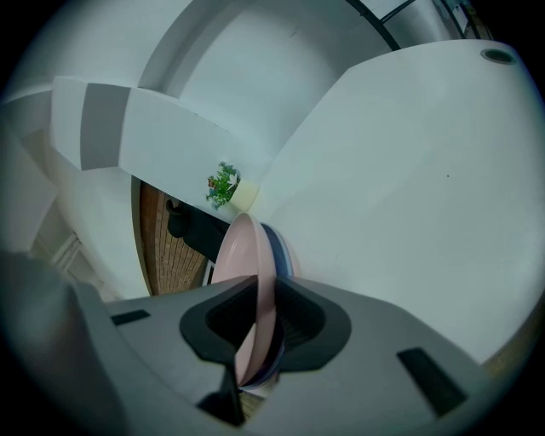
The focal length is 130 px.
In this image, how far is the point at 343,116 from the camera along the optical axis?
0.219 meters

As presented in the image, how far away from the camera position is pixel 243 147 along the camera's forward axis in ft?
1.555

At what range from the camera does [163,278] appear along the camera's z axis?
1.464m

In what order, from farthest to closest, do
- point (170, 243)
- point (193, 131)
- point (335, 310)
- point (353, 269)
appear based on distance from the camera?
1. point (170, 243)
2. point (193, 131)
3. point (353, 269)
4. point (335, 310)

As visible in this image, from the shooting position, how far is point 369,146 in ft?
0.466

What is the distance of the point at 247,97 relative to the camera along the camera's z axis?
1.244ft

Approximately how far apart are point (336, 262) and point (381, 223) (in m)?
0.060

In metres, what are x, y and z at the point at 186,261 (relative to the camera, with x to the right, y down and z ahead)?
(-0.950, 0.515, 1.234)

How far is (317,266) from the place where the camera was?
0.143m

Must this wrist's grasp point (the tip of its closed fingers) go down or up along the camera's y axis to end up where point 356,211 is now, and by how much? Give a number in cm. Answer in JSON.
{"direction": "up", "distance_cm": 5.7}

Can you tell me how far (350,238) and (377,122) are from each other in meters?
0.184

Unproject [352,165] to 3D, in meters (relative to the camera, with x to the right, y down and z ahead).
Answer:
(0.114, -0.071, 0.159)

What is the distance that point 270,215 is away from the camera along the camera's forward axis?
311 mm

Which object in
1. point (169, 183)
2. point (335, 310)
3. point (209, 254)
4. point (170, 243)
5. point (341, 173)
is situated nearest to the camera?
point (335, 310)

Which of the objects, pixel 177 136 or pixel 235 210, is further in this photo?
pixel 235 210

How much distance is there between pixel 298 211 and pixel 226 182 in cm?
33.3

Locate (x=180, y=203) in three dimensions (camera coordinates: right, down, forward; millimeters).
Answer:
(-589, -81, 736)

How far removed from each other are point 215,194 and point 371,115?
490 millimetres

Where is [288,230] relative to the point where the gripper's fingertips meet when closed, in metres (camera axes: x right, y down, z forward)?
(0.036, -0.027, 0.117)

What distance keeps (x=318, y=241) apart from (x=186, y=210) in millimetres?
785

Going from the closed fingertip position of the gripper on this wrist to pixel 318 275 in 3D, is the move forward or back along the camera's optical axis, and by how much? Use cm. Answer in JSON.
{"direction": "forward", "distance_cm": 2.9}

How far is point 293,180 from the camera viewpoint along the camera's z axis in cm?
29.0

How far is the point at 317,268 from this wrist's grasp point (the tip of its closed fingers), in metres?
0.071

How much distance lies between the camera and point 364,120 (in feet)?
0.528

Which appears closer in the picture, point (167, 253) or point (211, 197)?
point (211, 197)

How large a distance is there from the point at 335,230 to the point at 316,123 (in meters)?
0.344

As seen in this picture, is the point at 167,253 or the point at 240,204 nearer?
the point at 240,204
